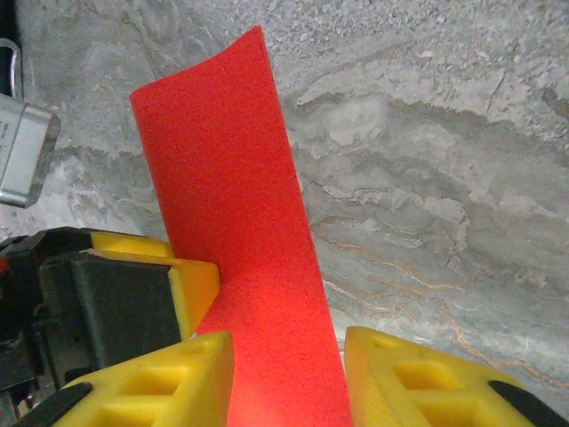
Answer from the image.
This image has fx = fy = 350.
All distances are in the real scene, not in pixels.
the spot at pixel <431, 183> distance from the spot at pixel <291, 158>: 5.9 centimetres
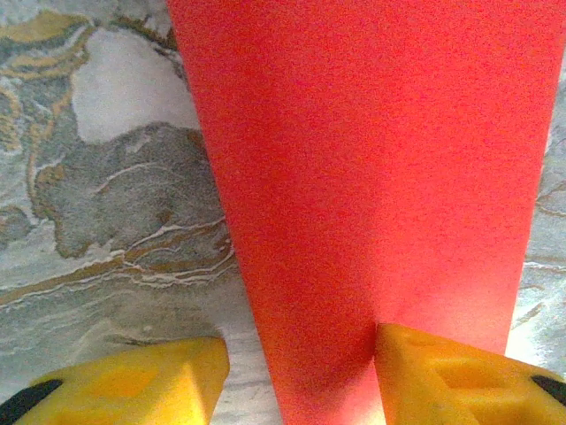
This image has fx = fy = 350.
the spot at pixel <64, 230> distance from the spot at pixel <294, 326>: 5.6 centimetres
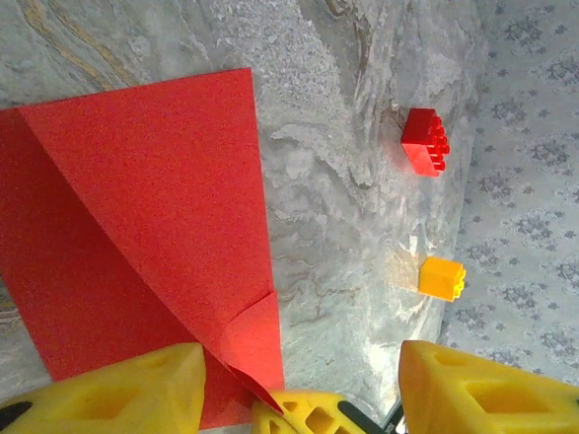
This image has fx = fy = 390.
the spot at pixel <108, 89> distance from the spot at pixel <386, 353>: 35.6 centimetres
